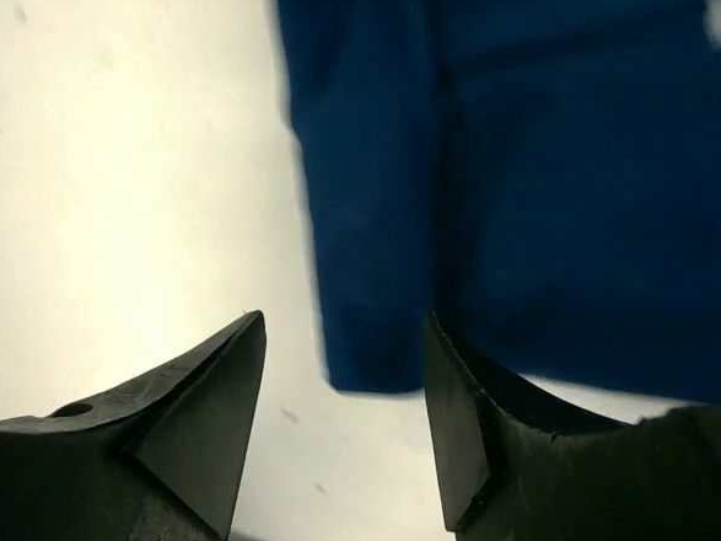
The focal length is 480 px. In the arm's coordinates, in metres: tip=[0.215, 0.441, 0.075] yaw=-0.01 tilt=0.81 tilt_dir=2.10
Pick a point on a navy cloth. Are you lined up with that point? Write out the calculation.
Navy cloth: at (518, 139)
Spot straight below the gripper: (384, 303)
Gap right in the picture ≈ 0.039 m
Gap up in the picture ≈ 0.057 m
Picture right, in the arm's axes = (cos(yaw), sin(yaw)) = (cos(-0.01), sin(-0.01)) = (1.000, -0.010)
Picture up, in the arm's axes = (-sin(yaw), cos(yaw)) = (0.010, 1.000)
Move = gap right * picture right + gap up * picture up = 0.039 * (1.000, -0.010) + 0.057 * (0.010, 1.000) = (0.040, 0.057) m
Target = tip + move = (0.215, 0.441) + (0.040, 0.057) = (0.255, 0.498) m
Length of the move = sqrt(0.040^2 + 0.057^2) = 0.070 m
Lined up (within 0.02 m)? 0.070 >= 0.02, so no
